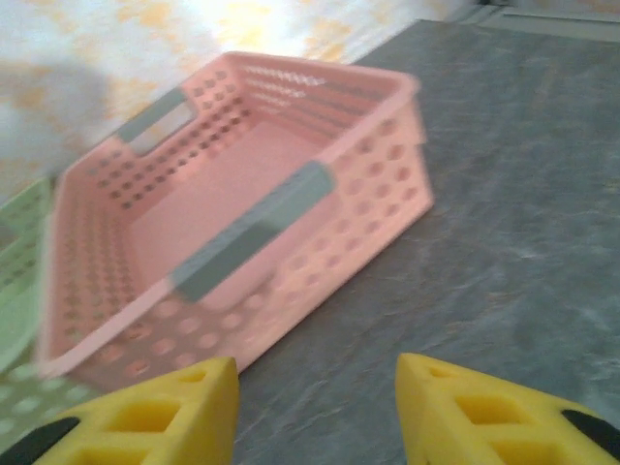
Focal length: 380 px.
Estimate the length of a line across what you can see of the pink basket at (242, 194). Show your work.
Actual size ≈ 20.5 cm
Edge pixels: (38, 359), (407, 74)
Apparent size = √((407 - 38)² + (359 - 74)²) = 466 px
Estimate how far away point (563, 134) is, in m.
0.23
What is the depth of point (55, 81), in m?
0.36
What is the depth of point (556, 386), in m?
0.14
